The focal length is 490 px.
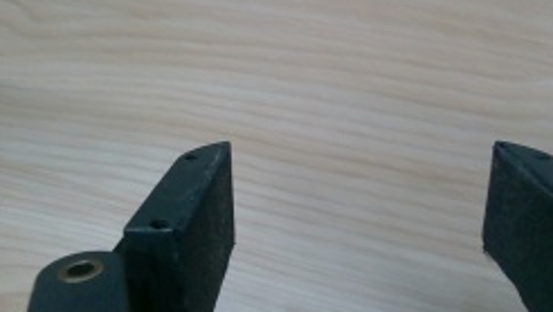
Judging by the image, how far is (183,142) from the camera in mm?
175

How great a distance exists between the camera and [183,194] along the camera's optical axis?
82 mm

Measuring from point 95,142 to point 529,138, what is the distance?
0.149m

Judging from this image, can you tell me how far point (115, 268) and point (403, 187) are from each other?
0.326 ft

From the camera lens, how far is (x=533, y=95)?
0.159m

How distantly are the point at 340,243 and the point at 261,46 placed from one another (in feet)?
0.313

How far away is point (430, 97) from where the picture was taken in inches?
6.56

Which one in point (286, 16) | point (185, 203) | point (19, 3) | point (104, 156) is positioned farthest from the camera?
point (19, 3)

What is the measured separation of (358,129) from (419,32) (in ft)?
0.180

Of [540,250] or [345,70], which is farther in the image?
[345,70]

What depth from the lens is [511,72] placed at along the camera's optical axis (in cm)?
16.7

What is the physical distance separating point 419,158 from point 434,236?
0.028 meters

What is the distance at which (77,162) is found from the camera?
0.178 m

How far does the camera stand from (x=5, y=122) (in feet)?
0.652

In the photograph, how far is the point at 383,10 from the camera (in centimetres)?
20.1

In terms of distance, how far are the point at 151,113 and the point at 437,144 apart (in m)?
0.104

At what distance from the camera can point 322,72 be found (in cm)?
18.4

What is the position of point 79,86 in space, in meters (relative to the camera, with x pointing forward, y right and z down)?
(0.204, -0.079, -0.028)

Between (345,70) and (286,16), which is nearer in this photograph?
(345,70)

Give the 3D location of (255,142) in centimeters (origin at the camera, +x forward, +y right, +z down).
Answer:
(16.9, -0.7, -0.5)

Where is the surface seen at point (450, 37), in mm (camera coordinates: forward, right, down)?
(184, 68, -46)

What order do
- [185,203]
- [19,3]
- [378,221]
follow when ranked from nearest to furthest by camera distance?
[185,203] → [378,221] → [19,3]

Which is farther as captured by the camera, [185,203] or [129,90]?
[129,90]
